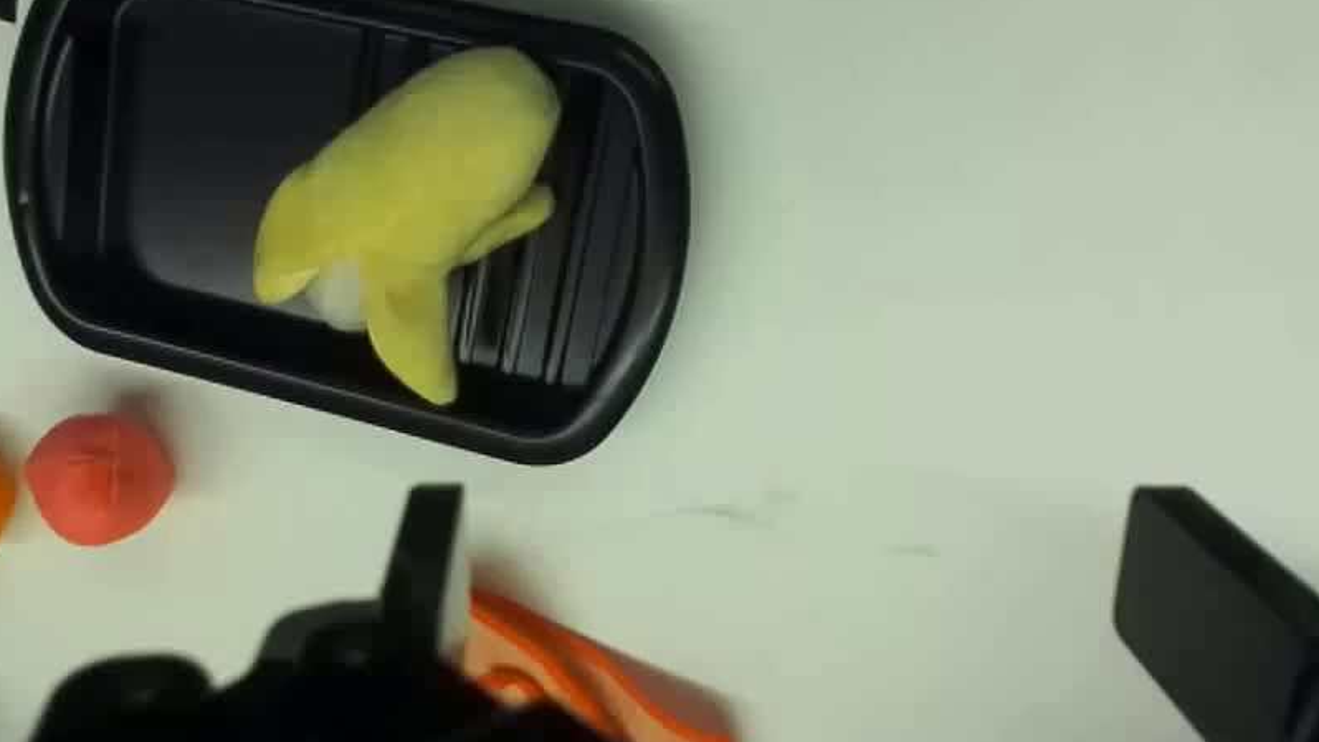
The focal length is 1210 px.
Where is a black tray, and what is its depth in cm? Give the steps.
Location: (202, 60)
Opposite edges: (6, 135), (681, 269)
Size in pixels = sqrt((681 - 6)^2 + (269 - 135)^2) = 688 px
Physical size ≈ 25.4 cm
Depth = focal length * physical size / size in pixels = 1210 * 25.4 / 688 = 44.7 cm
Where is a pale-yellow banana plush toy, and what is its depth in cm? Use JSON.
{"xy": [415, 192], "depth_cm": 37.9}
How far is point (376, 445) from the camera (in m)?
0.480
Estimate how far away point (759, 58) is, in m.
0.403
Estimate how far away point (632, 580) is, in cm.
46.7
